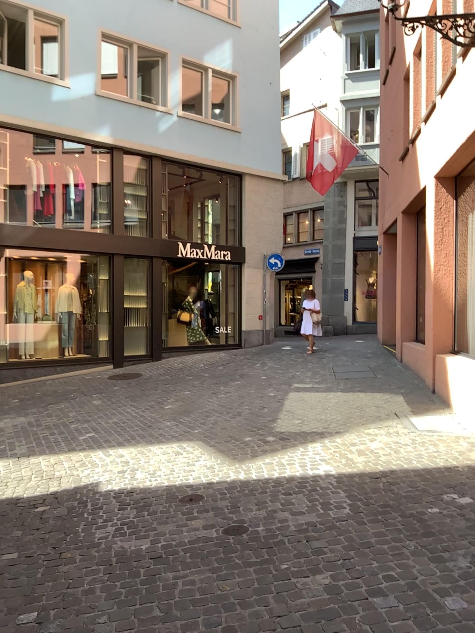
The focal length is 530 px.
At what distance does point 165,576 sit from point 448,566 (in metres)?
1.55

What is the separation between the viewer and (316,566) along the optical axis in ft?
9.66

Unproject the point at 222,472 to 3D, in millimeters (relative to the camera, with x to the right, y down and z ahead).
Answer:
(-145, 1443, 4828)

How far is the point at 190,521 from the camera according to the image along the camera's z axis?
12.2ft

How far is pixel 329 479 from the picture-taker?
4.38 meters

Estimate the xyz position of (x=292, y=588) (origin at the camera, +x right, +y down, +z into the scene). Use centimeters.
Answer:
(28, 141, 272)

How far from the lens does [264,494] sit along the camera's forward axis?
415 centimetres

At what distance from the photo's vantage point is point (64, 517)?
4000 millimetres

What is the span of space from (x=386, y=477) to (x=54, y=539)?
258 centimetres

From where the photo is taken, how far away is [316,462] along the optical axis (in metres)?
4.86

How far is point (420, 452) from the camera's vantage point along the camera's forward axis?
492 cm

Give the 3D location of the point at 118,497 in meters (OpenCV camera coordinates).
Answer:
(-0.99, 1.50, 4.35)

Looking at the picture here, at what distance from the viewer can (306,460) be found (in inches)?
195

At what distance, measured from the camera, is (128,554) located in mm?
3287
